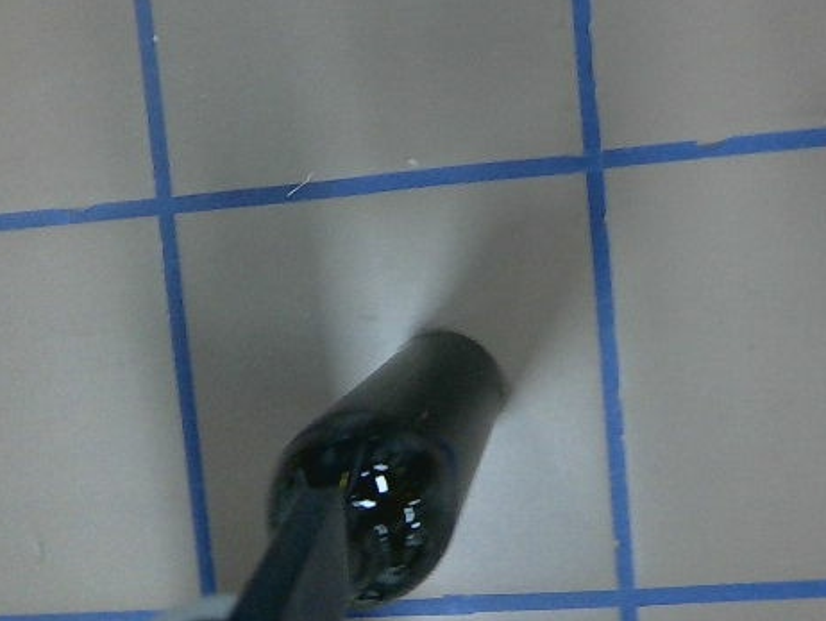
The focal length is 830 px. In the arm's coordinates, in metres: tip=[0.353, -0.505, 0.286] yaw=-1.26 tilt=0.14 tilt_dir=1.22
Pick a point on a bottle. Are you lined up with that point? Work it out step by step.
Bottle: at (401, 444)
Spot straight below the gripper: (613, 298)
Gap right in the picture ≈ -0.079 m
Gap up in the picture ≈ -0.036 m
Picture right, in the arm's axes = (cos(yaw), sin(yaw)) = (cos(-1.26), sin(-1.26)) = (0.306, -0.952)
Picture up, in the arm's axes = (-sin(yaw), cos(yaw)) = (0.952, 0.306)
Move = gap right × picture right + gap up × picture up = -0.079 × (0.306, -0.952) + (-0.036) × (0.952, 0.306) = (-0.058, 0.064) m
Goal = tip + move = (0.353, -0.505) + (-0.058, 0.064) = (0.295, -0.441) m
Length of the move = √((-0.058)² + 0.064²) = 0.086 m
Lined up (within 0.02 m)? 0.086 ≥ 0.02, so no
